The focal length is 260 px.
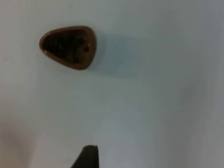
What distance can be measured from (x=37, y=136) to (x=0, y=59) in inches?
5.78

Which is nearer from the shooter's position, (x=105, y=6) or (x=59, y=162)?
(x=59, y=162)

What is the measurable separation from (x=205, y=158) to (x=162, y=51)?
178 mm

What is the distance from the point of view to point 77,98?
16.85 inches

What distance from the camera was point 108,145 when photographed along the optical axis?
1.345ft

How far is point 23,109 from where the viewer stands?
1.414 ft

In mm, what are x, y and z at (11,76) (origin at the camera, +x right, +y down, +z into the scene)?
(-169, -12, 443)

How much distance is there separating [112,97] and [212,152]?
17.2cm

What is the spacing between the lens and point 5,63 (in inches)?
17.66

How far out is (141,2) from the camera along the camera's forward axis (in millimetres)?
452

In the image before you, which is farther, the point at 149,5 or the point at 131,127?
the point at 149,5

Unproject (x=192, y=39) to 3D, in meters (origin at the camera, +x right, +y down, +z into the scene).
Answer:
(0.130, -0.073, 0.433)

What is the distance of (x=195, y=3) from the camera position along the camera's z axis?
1.459 feet

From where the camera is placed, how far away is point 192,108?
411 millimetres

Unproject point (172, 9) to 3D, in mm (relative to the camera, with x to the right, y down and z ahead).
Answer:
(101, -123, 446)

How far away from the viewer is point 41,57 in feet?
1.463

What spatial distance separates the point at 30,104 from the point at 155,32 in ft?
0.781

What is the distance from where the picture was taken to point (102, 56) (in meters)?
0.439

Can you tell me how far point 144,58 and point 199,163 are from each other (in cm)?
18.3

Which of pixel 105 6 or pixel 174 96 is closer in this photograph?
pixel 174 96
